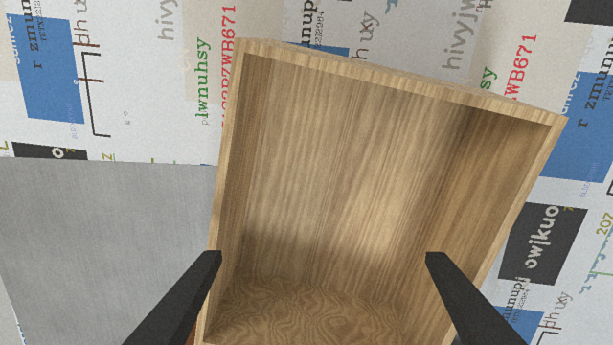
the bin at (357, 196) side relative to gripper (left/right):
right
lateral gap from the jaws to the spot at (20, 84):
18 cm to the left
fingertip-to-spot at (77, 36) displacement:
14 cm to the left / 8 cm up / 8 cm forward
